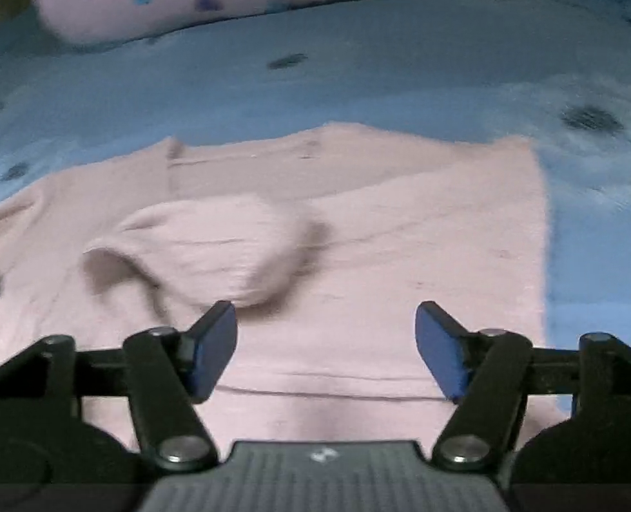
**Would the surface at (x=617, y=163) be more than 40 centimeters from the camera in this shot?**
no

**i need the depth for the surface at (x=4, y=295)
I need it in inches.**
11.9

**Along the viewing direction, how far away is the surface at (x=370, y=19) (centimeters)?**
61.7

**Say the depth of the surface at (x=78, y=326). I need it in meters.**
0.267

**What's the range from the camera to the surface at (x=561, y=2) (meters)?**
0.553

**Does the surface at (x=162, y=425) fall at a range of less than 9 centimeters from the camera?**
yes

